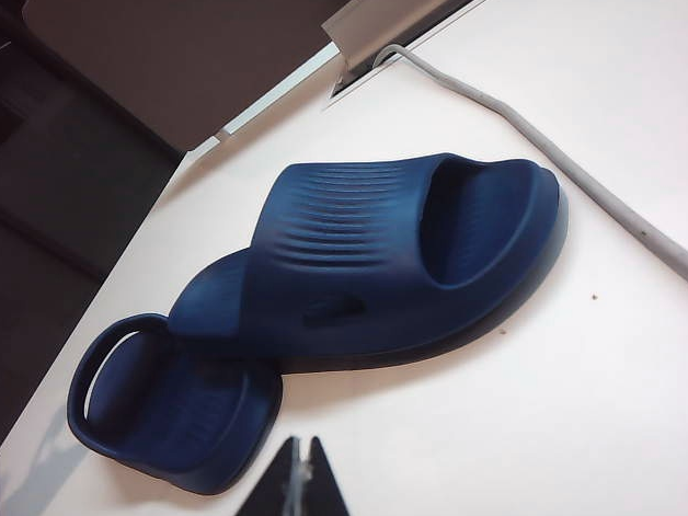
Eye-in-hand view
Tell me: the spot at <249, 15> or the spot at <24, 258>, which is nearer the camera? Format: JSON
Answer: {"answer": "spot at <249, 15>"}
How far are the spot at <302, 440> and the spot at <187, 48> from each other in inches? Format: JSON
Answer: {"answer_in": 26.4}
Say which is nearer to the lens: the spot at <302, 440> or the spot at <187, 48>. Format: JSON
Answer: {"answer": "spot at <302, 440>"}
How far from the camera would you say the spot at <69, 378> is in inches? Format: JSON
Answer: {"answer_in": 26.0}
The spot at <612, 473> is it farther from camera than the spot at <13, 387>? Format: JSON
Answer: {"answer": false}
Tell me the distance between the spot at <13, 387> and the spot at <612, 473>. Answer in inches. Format: JSON
Answer: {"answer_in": 124.5}
